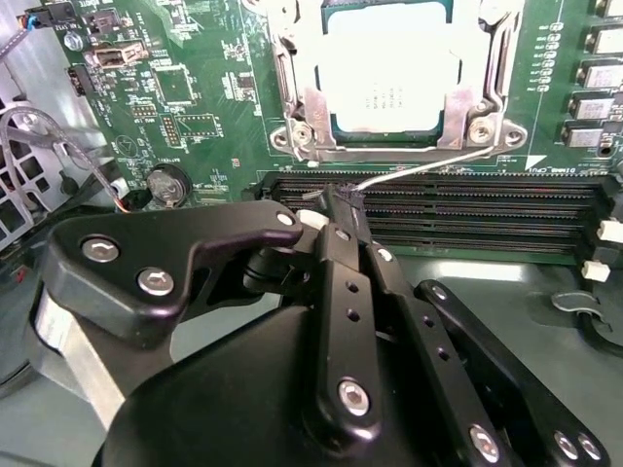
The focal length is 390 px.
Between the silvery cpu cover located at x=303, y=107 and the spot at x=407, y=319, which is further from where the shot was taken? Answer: The silvery cpu cover located at x=303, y=107.
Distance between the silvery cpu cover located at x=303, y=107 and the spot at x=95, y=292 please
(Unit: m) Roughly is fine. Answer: 0.11m.
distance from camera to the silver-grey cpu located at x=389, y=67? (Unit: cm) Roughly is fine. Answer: 13cm.
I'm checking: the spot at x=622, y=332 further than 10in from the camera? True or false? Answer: False.
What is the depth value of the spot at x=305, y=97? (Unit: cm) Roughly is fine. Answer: 15cm.
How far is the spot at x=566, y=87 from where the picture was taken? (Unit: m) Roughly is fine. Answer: 0.13m.
